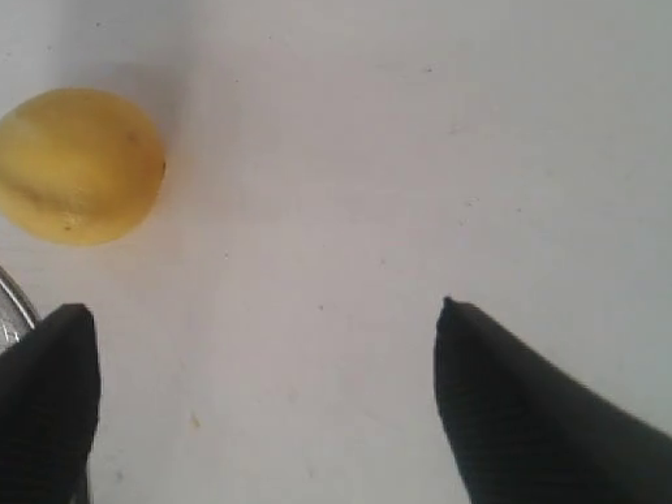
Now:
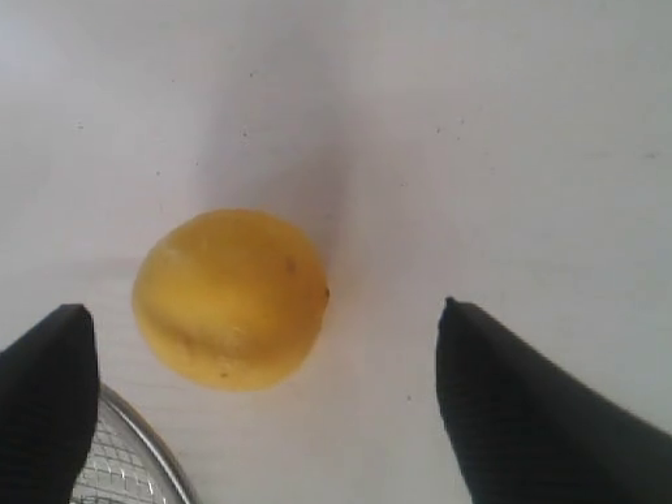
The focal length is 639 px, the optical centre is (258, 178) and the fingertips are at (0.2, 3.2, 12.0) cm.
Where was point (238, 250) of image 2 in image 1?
[84, 122]
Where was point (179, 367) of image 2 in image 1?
[26, 223]
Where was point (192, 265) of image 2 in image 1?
[40, 132]
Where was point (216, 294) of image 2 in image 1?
[62, 159]
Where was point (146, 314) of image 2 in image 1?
out of view
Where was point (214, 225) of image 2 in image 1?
[63, 101]
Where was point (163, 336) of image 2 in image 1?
[11, 193]
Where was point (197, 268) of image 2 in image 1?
[45, 135]
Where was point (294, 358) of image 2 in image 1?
[133, 218]
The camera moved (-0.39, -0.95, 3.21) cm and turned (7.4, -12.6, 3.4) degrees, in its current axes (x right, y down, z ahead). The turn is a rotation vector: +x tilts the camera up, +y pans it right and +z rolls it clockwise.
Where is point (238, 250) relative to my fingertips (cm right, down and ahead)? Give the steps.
In image 1: (84, 122)
Lens distortion: small
Without the rotation = (84, 122) rotated by (-7.4, 12.6, -3.4) degrees = (228, 211)
Parallax in y = 211 − 250 = -39 px
Pixels from centre = 211 − 178 = 33 px
Depth = (focal length × move down − pixels from centre × move ahead) ÷ parallax = (639 × (-0.95) − 33 × 3.21) ÷ (-39) = (-607.05 − 105.93) ÷ (-39) = -712.98 ÷ (-39) = 18.3 cm
Right of the camera = (x − centre x) × depth ÷ focal length = (238 − 258) × 18.3 ÷ 639 = -0.6 cm
Down from the camera = (y − centre y) × depth ÷ focal length = (250 − 178) × 18.3 ÷ 639 = 2.1 cm
Offset = (right, down, depth) − fingertips = (-0.6, 2.1, 18.3) − (0.2, 3.2, 12.0) = (-0.8, -1.1, 6.3) cm
Between the fingers? no
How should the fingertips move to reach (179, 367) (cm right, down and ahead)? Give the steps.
In image 1: (26, 223)
Lens distortion: small
Without the rotation = (26, 223) rotated by (-7.4, 12.6, -3.4) degrees = (178, 312)
Parallax in y = 312 − 367 = -55 px
Pixels from centre = 312 − 178 = 134 px
Depth = (focal length × move down − pixels from centre × move ahead) ÷ parallax = (639 × (-0.95) − 134 × 3.21) ÷ (-55) = (-607.05 − 430.14) ÷ (-55) = -1037.19 ÷ (-55) = 18.9 cm
Right of the camera = (x − centre x) × depth ÷ focal length = (179 − 258) × 18.9 ÷ 639 = -2.3 cm
Down from the camera = (y − centre y) × depth ÷ focal length = (367 − 178) × 18.9 ÷ 639 = 5.6 cm
Offset = (right, down, depth) − fingertips = (-2.3, 5.6, 18.9) − (0.2, 3.2, 12.0) = (-2.5, 2.4, 6.9) cm
Between the fingers? no
